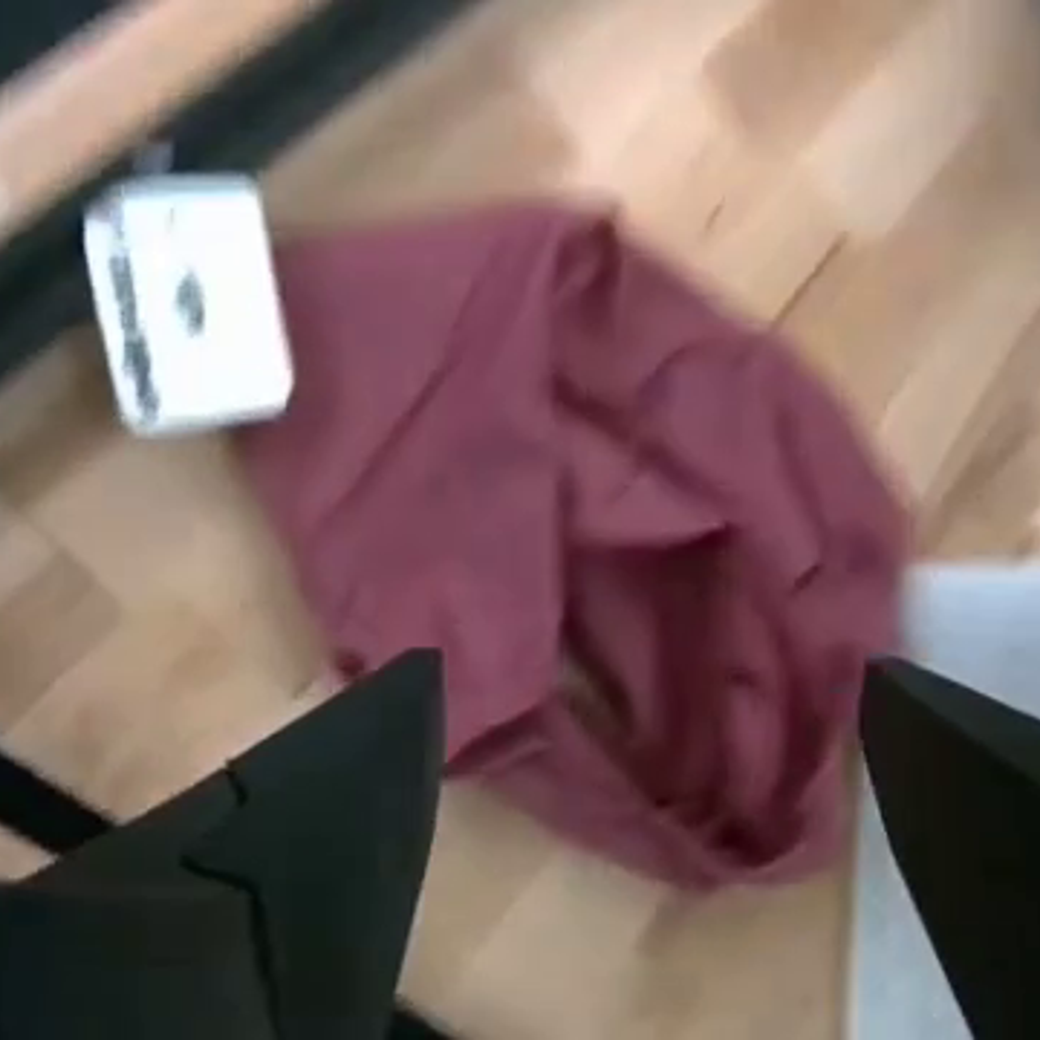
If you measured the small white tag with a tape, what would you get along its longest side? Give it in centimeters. 5 cm
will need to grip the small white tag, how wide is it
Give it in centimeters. 3 cm
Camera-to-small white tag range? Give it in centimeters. 19 cm
